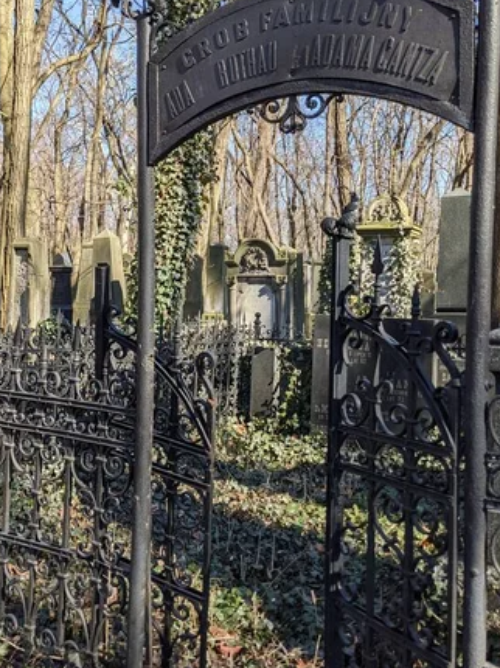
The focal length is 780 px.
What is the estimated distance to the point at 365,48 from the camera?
2.56 m

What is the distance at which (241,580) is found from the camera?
520 centimetres

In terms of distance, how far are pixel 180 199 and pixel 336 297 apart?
9.72 m

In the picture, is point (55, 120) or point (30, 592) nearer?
point (30, 592)

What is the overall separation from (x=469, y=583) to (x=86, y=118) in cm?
3741

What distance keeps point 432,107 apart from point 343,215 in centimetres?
73

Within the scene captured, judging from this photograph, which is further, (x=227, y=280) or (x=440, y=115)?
(x=227, y=280)

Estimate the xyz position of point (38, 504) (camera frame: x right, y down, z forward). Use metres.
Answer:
(-1.02, 0.82, 3.76)

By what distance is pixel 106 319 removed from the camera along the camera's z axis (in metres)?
3.58

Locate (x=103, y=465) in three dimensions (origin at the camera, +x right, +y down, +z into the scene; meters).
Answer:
(-0.66, 0.59, 3.50)

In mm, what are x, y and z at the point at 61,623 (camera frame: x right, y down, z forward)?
(-862, 1319, 3602)

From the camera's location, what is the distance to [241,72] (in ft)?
9.45

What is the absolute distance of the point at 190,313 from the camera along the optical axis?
17.6 meters

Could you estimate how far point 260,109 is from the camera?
3011 mm

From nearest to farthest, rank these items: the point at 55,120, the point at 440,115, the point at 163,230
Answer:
the point at 440,115 → the point at 163,230 → the point at 55,120

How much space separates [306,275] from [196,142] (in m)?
8.46

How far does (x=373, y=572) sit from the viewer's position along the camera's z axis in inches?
110

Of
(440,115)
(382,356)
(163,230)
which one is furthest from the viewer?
(163,230)

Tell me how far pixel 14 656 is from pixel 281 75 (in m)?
3.02

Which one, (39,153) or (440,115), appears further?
(39,153)

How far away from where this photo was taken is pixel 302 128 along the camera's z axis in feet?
9.09

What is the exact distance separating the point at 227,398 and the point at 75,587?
6825 mm

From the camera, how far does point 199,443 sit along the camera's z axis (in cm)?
329
